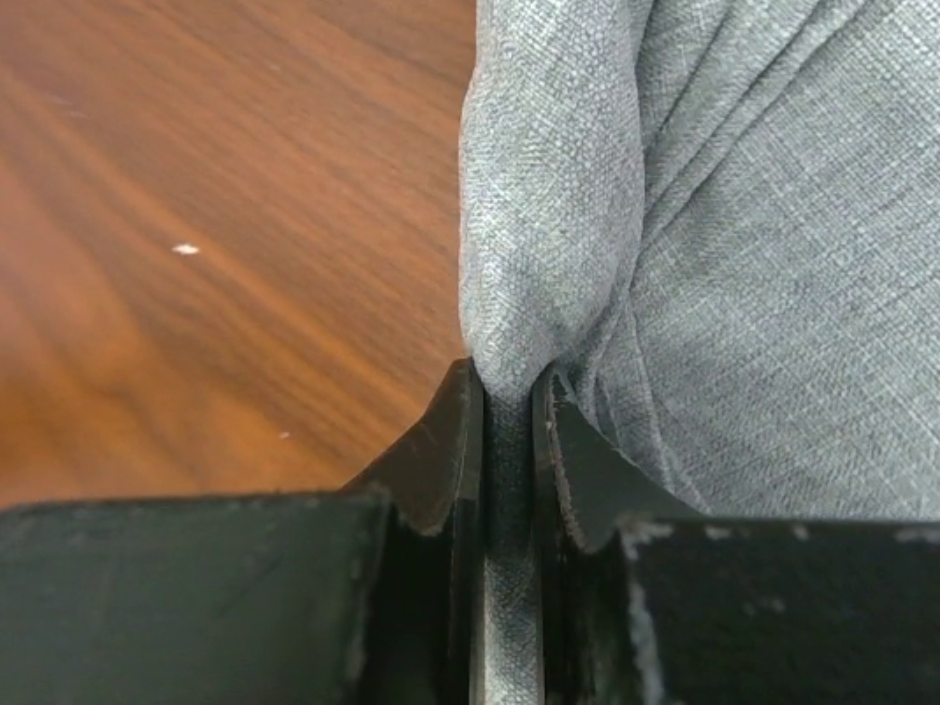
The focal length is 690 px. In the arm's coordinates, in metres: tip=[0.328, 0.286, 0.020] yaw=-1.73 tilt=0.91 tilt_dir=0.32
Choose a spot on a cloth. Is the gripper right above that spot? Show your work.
Cloth: pixel (763, 125)
Where the gripper would land: (536, 368)
Offset right in the picture ≈ 0.050 m
Offset up in the picture ≈ 0.051 m
Picture right, in the arm's axes = (cos(yaw), sin(yaw)) = (cos(-1.73), sin(-1.73)) = (-0.159, -0.987)
Picture up, in the arm's axes = (-sin(yaw), cos(yaw)) = (0.987, -0.159)
Move = offset right × picture right + offset up × picture up = 0.050 × (-0.159, -0.987) + 0.051 × (0.987, -0.159) = (0.042, -0.057) m
New position = tip + move = (0.328, 0.286) + (0.042, -0.057) = (0.370, 0.229) m
Length of the move = √(0.042² + (-0.057)²) = 0.071 m
Lined up (within 0.02 m)? 0.071 ≥ 0.02, so no
